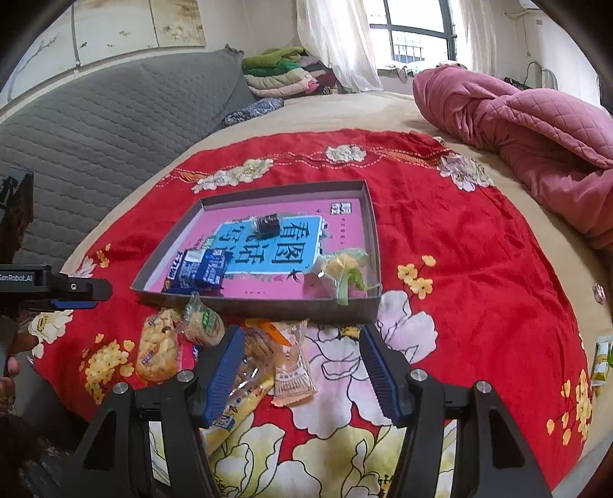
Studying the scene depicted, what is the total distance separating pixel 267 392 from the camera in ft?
0.566

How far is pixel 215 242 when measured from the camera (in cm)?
33.3

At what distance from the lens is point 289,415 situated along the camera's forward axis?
0.156 meters

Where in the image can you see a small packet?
(600, 360)

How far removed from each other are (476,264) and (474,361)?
0.139 m

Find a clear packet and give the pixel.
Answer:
(291, 356)

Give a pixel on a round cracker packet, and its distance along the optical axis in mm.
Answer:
[203,324], 193 mm

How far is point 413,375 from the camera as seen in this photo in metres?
0.072

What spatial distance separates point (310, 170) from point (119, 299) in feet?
1.334

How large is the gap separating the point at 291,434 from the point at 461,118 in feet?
2.598

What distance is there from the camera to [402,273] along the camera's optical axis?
23.1 cm

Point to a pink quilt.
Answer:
[517,115]

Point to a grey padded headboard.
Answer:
(96, 126)

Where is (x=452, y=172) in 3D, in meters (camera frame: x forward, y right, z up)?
(0.368, 0.294, 0.188)

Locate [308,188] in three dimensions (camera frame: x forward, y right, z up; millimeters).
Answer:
(359, 8, 126)

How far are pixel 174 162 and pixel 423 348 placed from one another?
0.995m

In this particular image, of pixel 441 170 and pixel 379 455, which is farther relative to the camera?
pixel 441 170

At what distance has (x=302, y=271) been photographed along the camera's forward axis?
261mm

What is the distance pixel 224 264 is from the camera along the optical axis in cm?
26.8

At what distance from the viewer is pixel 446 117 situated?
490 mm

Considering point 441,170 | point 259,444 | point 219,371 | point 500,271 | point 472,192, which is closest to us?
point 219,371

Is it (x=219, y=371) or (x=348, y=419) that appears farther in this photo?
(x=348, y=419)
